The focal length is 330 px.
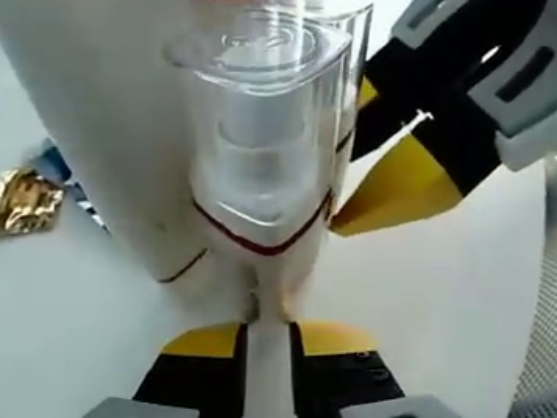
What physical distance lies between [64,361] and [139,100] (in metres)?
0.131

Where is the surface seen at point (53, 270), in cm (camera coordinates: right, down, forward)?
(-12.2, 3.7, 14.9)

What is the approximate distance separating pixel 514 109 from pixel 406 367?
0.112 m

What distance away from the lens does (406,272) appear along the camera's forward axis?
157mm

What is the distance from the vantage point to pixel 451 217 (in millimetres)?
178

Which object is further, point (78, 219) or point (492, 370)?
point (78, 219)

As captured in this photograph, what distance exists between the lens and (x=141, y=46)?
0.200 feet

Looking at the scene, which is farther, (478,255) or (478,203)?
(478,203)

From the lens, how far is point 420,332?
13.7cm

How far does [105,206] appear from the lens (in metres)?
0.082

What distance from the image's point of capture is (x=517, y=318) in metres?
0.137

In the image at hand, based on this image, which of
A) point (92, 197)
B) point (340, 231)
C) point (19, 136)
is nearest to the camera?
point (92, 197)

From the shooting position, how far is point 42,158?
0.198 meters

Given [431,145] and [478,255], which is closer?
[431,145]

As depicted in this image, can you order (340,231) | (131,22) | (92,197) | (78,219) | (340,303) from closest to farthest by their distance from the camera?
(131,22) < (92,197) < (340,231) < (340,303) < (78,219)

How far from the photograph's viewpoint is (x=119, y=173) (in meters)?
0.075

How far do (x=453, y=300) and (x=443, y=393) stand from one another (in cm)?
4.8

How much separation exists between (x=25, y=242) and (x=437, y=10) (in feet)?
0.808

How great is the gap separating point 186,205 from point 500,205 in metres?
0.195

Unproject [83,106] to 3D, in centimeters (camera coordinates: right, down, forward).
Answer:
(-4.0, -2.1, 5.8)

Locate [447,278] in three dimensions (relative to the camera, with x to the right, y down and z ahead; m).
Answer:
(0.088, 0.037, 0.154)

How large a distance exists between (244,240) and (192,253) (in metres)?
0.046

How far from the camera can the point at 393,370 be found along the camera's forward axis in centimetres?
12.7
